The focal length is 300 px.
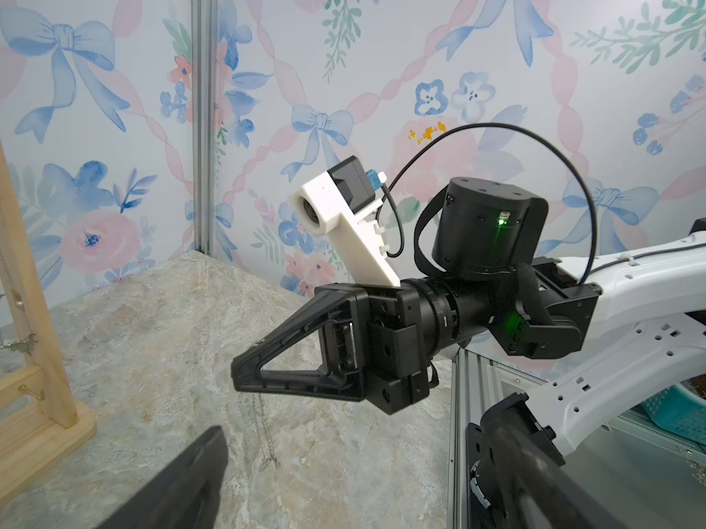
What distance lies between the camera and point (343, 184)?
7.30 inches

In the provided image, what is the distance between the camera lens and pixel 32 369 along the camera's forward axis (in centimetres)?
32.9

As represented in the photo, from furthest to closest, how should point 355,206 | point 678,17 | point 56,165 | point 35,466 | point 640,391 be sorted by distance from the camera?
point 56,165 → point 678,17 → point 35,466 → point 640,391 → point 355,206

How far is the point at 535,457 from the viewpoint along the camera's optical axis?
7.4 centimetres

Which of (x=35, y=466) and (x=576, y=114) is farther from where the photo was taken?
(x=576, y=114)

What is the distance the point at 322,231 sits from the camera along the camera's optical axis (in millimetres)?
186

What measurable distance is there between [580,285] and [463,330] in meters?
0.114

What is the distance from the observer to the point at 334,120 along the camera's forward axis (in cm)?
62.0

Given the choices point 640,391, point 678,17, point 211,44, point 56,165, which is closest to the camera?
point 640,391

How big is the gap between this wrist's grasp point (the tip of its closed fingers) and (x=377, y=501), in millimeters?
370

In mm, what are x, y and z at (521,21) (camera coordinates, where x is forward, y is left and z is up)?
(459, -264, 356)

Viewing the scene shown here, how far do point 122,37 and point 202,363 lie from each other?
534mm

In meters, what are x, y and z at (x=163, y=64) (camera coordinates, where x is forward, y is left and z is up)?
(0.596, 0.368, 0.366)

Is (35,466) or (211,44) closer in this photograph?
(35,466)

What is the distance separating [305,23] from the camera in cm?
57.6

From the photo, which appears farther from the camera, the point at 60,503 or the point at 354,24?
the point at 354,24

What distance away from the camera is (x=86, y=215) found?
555 mm

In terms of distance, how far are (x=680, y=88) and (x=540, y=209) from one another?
45.4cm

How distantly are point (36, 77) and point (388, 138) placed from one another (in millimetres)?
544

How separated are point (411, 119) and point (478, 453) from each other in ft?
1.827

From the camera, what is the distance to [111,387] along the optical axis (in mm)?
430

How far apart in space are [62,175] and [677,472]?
1.183 metres

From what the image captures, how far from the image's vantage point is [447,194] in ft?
0.723

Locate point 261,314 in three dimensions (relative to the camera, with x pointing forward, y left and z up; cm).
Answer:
(63.4, 19.3, -10.0)

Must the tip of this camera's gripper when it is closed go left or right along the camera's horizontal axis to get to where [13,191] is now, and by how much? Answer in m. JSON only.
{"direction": "left", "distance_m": 0.295}

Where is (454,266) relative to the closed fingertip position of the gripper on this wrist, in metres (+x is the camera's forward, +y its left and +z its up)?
(0.127, -0.073, 0.050)

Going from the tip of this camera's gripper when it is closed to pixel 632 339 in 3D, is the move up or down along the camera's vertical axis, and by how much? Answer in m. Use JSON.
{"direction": "down", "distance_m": 0.027}
